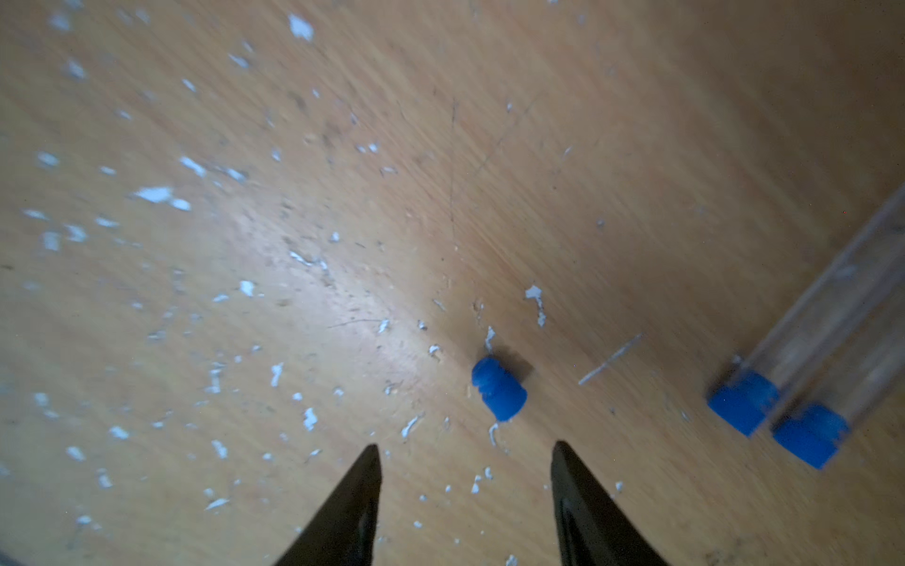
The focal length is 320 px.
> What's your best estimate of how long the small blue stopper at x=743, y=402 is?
Roughly 2.0cm at its longest.
